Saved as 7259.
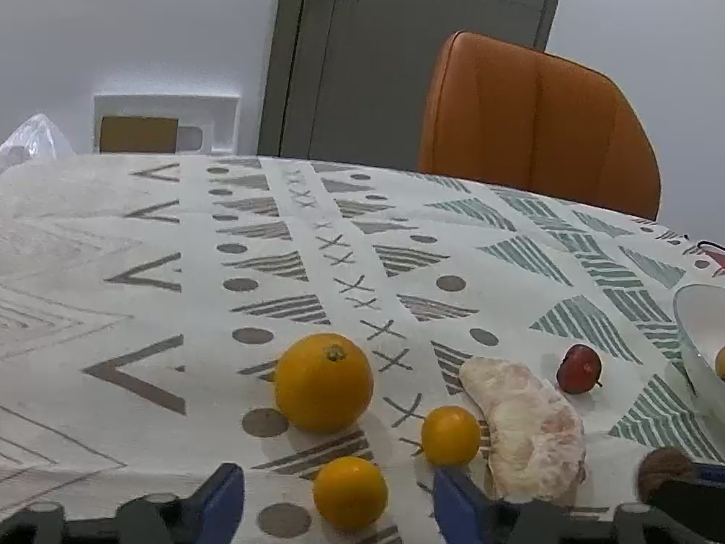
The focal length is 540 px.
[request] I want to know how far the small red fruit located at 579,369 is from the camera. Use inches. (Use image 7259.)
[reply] It's 9.9 inches away.
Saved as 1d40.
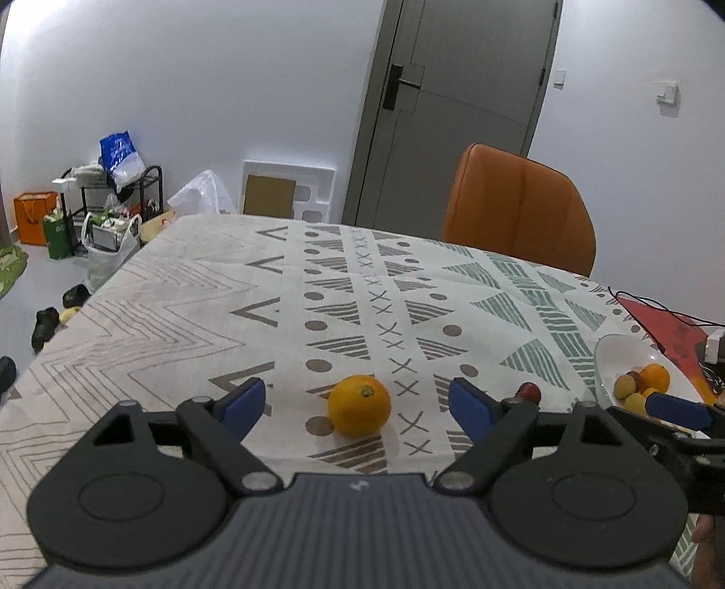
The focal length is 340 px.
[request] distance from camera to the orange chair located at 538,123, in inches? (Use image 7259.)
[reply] I'd estimate 30.1 inches.
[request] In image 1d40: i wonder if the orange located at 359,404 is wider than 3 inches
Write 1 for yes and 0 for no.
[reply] 0
